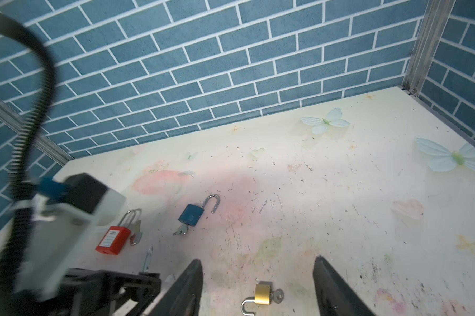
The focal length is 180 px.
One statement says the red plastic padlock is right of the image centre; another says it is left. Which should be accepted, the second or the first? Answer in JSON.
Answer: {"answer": "the second"}
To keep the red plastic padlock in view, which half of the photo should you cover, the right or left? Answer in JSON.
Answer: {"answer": "right"}
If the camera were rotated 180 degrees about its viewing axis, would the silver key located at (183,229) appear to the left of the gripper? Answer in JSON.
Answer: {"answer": "no"}
